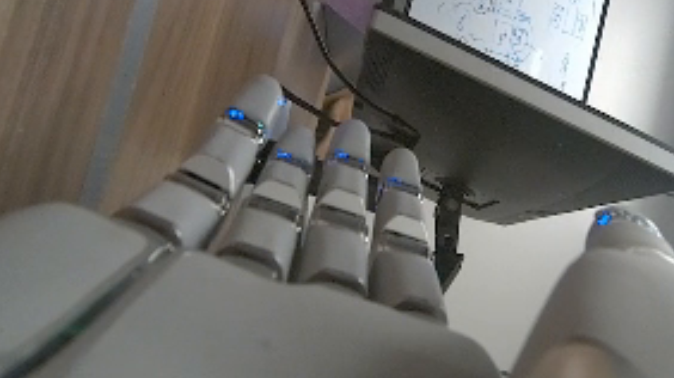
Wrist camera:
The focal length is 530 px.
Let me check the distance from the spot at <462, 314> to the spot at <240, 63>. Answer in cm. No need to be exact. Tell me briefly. Best guess: 197cm.
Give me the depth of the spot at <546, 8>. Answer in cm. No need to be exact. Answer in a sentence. It's about 193cm away.
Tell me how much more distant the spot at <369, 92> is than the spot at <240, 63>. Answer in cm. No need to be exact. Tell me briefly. Close to 21cm.
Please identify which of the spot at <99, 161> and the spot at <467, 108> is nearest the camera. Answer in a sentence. The spot at <99, 161> sits closer.
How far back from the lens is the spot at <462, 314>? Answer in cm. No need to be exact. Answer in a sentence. It's 218cm away.
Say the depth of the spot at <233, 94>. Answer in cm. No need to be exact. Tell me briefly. About 40cm.
